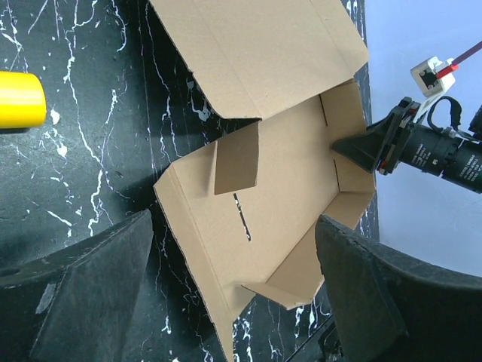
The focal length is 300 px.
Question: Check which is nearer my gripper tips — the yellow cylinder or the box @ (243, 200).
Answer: The yellow cylinder

